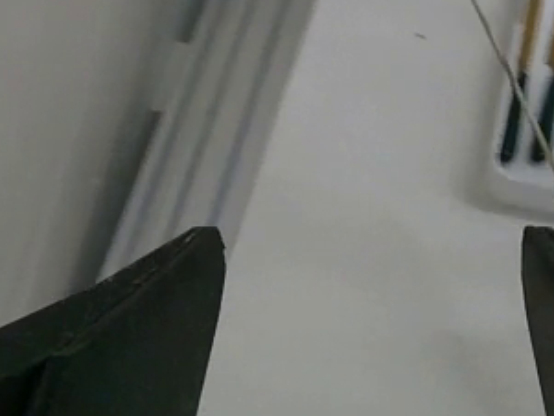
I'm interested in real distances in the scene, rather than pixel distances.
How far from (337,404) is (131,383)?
1.271 feet

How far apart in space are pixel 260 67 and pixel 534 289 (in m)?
0.501

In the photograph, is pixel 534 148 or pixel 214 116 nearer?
pixel 534 148

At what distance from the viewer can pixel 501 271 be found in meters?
0.490

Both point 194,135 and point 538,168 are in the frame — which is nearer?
point 538,168

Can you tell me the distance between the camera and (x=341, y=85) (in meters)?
0.575

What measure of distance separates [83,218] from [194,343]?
496 millimetres

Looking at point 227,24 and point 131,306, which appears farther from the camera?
point 227,24

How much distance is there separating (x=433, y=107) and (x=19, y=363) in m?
0.499

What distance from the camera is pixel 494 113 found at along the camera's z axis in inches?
21.30

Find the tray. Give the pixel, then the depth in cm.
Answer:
[538, 61], 54.8 cm

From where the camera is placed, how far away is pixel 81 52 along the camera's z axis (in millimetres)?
572

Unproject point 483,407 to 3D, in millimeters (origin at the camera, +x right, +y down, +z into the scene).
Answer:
(133, 129, 457)

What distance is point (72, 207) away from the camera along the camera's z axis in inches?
23.37

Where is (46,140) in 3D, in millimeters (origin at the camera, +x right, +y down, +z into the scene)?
(-162, -49, 544)

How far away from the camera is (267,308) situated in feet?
1.675

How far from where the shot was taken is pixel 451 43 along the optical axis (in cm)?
57.3

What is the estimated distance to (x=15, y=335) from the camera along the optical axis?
0.320ft
